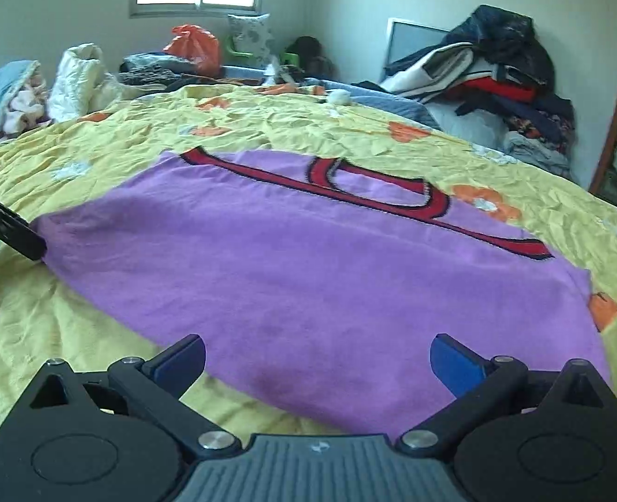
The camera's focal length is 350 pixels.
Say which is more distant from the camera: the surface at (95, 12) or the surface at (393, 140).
The surface at (95, 12) is more distant.
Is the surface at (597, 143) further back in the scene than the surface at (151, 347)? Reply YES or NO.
YES
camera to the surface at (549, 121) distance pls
I'd estimate 60 in.
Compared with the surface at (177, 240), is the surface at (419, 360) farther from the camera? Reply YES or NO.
NO
